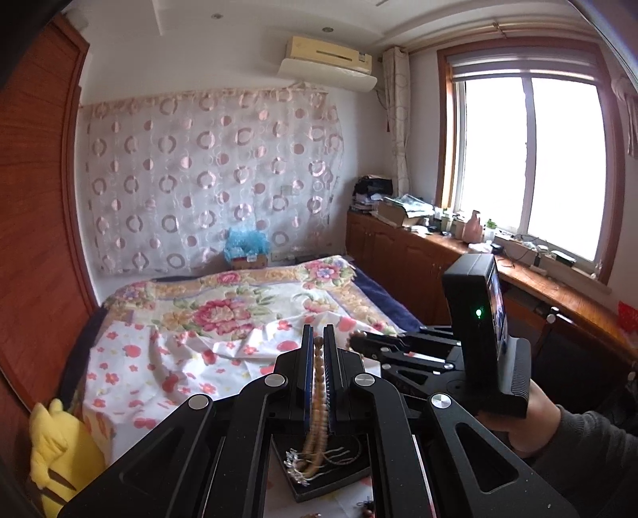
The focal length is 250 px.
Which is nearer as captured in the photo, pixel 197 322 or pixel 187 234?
pixel 197 322

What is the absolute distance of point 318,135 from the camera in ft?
6.237

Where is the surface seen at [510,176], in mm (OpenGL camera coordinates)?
(1377, 681, -1260)

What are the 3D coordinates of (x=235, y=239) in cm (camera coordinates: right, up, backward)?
(-70.0, 26.5, -197.4)

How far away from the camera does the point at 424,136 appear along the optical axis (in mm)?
1759

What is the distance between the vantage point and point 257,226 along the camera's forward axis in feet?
6.711

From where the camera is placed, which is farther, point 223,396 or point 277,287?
point 277,287

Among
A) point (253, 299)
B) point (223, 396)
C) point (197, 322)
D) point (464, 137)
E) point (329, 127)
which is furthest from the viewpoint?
point (329, 127)

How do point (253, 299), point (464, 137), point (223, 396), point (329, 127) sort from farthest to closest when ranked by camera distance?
1. point (329, 127)
2. point (464, 137)
3. point (253, 299)
4. point (223, 396)

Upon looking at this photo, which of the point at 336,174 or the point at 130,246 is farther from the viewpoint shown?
the point at 336,174

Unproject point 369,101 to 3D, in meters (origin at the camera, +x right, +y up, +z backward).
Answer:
(0.498, 1.663, -1.954)

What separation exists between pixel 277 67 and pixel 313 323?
2.038 meters

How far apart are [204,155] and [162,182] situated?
15.65 inches

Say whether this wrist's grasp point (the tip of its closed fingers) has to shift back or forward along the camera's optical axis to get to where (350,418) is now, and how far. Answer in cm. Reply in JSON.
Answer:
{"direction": "back", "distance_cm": 6.6}

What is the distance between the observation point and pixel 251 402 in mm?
65

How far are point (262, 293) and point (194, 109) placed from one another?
1.533 meters

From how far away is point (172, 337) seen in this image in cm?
83.1

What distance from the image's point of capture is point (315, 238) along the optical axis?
225.2 cm

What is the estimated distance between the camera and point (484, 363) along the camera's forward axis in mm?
120

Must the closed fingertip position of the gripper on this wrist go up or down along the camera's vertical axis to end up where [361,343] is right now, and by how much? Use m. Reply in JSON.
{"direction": "down", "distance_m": 0.038}

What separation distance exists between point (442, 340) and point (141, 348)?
3.224ft

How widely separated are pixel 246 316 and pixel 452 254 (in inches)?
47.97

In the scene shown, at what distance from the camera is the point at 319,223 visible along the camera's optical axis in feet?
7.279

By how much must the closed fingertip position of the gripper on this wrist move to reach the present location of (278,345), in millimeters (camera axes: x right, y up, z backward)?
(-149, -245, -755)

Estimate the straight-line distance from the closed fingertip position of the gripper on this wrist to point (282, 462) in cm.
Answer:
22.9

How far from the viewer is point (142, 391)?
1.778ft

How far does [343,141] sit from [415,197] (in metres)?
0.834
